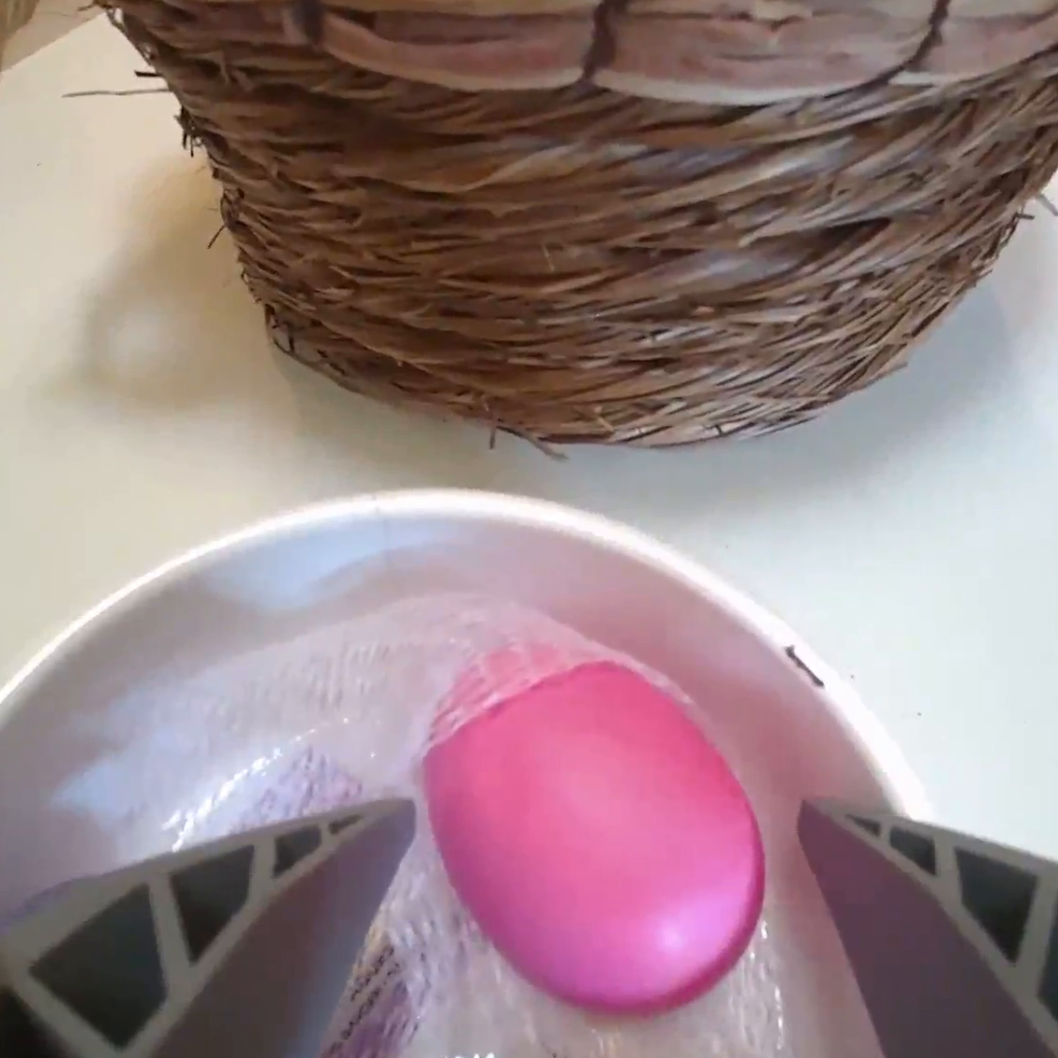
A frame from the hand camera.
### What's the pink egg's width, in millimetres? No need to be exact.
43 millimetres

### Estimate depth: the white bowl. Answer in millimetres. No need to be exact.
121 millimetres

### What's the physical length of the pink egg, in millimetres? No need to be exact.
62 millimetres

